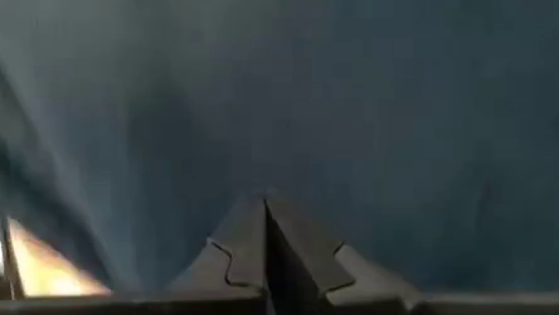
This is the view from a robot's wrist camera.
> how far away is pixel (242, 271) from the camera in this shot
Use centimeters. Leave out the unit.
6.4
> Where along the depth axis is pixel (58, 279), counting from the camera? Use centimeters. Leave out the unit.
28.3
> Tell me the distance from the camera to pixel (404, 263). Use centimeters. Leave out the unit.
15.9
> how far away is pixel (404, 263) from pixel (19, 251)
Use centimeters. Leave out the unit.
29.6
> What's the distance to pixel (237, 218) from the camera position? Use centimeters. Leave out the unit.
8.4
> What depth does the camera see pixel (411, 308) at? Use centimeters. Leave out the unit.
4.2
